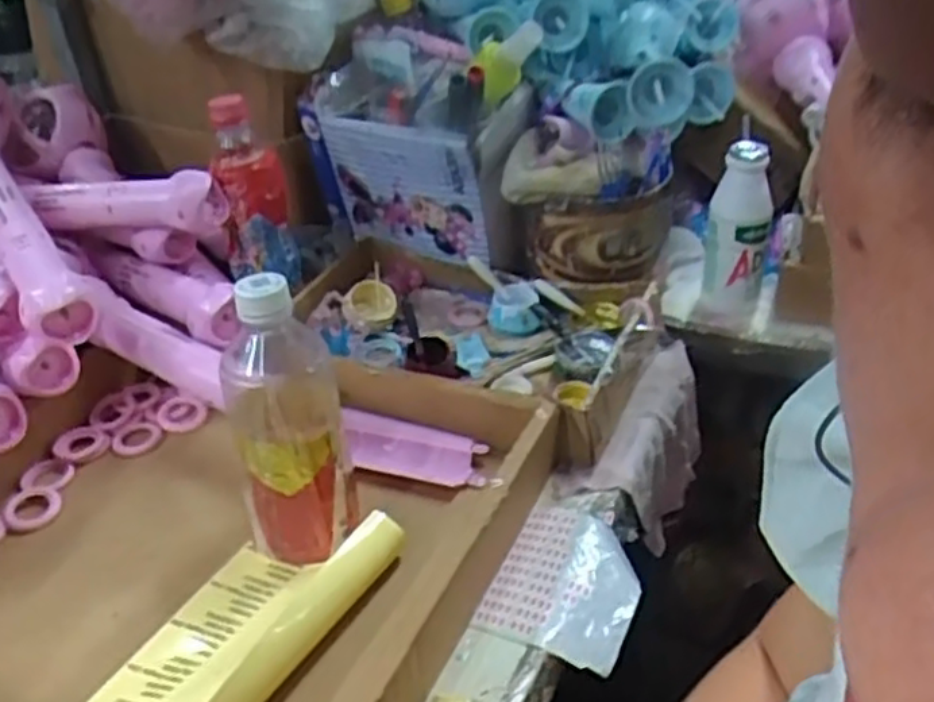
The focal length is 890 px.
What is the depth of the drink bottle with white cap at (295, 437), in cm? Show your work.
Edge pixels: (261, 272), (314, 564)
Actual size: about 18.1 cm
Size in pixels = sqrt((314 - 261)^2 + (564 - 272)^2) = 297 px
Depth = focal length * actual size / size in pixels = 890 * 18.1 / 297 = 54.2 cm
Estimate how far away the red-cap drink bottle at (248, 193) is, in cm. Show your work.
Edge pixels: (232, 94), (270, 271)
Actual size: about 15.2 cm
Size in pixels = sqrt((270 - 232)^2 + (271 - 94)^2) = 181 px
Depth = focal length * actual size / size in pixels = 890 * 15.2 / 181 = 74.7 cm
